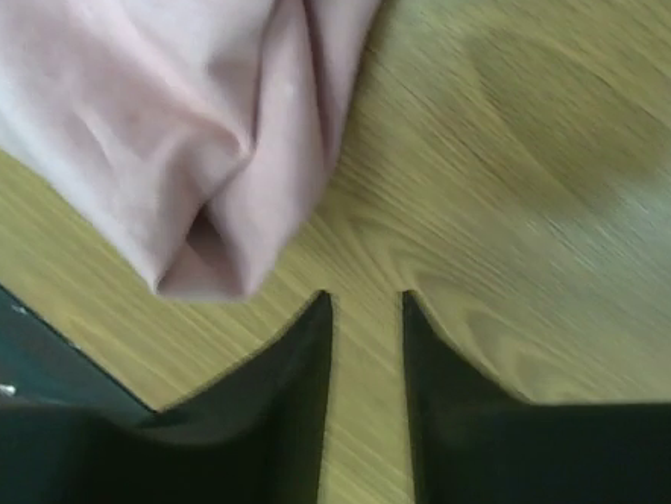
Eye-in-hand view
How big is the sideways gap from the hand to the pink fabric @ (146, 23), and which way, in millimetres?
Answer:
Estimate: 51 mm left.
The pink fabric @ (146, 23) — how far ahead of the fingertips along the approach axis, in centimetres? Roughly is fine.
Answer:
Still 5 cm.
